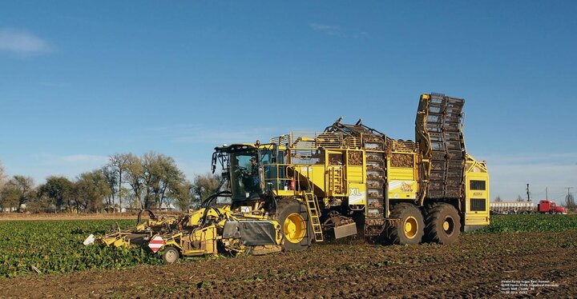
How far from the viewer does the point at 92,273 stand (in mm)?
12273

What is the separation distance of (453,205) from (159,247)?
1200cm

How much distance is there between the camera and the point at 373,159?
18703mm

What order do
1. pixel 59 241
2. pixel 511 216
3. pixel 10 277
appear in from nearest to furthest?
1. pixel 10 277
2. pixel 59 241
3. pixel 511 216

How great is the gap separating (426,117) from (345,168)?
4086 mm

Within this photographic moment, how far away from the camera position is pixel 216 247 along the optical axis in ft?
49.0

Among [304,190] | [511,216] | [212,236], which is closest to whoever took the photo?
[212,236]

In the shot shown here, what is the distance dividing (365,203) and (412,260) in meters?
4.22

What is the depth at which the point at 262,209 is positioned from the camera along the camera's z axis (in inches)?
646

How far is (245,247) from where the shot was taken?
49.8 feet

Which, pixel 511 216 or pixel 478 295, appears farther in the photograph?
pixel 511 216

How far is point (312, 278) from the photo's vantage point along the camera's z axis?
11281mm

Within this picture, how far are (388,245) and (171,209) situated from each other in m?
49.4

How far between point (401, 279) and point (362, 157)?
24.9 feet

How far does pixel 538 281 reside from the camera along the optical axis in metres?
11.3

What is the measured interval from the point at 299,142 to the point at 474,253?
6.04 metres

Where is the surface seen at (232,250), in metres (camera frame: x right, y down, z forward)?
(-1.49, 2.67, 14.99)

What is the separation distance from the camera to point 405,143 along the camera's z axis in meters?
19.8

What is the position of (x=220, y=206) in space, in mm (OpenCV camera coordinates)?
(-2102, 1778, 17688)

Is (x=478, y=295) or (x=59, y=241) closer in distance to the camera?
(x=478, y=295)

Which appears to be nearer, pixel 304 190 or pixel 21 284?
pixel 21 284

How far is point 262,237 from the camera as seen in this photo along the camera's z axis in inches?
608

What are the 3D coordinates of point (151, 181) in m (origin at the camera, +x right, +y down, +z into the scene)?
(-15.73, 3.64, 65.62)
